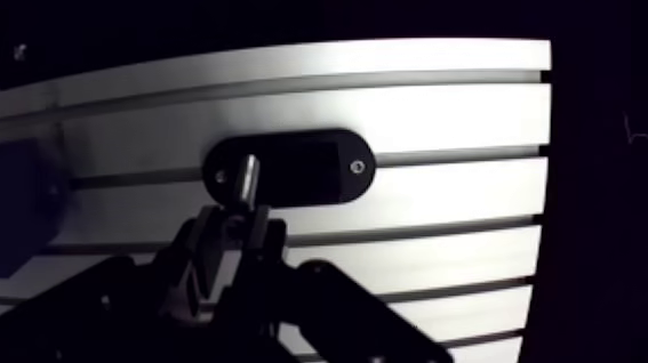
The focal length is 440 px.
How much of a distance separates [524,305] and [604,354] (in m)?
1.751

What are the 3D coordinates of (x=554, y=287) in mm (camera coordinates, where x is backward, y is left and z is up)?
(-1413, -847, -387)

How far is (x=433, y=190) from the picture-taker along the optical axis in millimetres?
277

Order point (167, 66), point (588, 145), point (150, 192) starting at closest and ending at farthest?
point (167, 66) → point (150, 192) → point (588, 145)

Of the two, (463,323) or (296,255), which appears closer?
(296,255)

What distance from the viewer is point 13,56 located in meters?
1.141

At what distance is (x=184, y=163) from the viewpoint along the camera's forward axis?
267mm

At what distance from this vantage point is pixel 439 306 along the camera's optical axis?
304mm

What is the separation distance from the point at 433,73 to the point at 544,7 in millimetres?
1176

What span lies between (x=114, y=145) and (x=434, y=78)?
0.209 metres

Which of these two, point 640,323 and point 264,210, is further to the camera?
point 640,323

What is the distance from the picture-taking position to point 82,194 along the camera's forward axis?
27.2 centimetres

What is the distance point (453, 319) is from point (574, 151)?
1.227m

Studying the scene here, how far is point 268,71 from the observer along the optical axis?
0.825 feet

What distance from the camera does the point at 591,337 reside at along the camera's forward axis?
148.9cm

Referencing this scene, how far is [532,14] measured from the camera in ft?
3.787

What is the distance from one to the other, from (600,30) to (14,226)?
1.548 meters

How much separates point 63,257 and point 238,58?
201 millimetres

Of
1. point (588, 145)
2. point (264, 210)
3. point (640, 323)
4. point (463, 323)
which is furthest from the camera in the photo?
point (640, 323)

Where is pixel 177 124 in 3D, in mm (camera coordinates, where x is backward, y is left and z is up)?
(-259, 90, 35)

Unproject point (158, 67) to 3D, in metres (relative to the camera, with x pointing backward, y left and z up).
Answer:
(-0.249, 0.101, 0.070)

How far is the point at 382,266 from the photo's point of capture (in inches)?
11.49

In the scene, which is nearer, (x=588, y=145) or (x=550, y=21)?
(x=550, y=21)
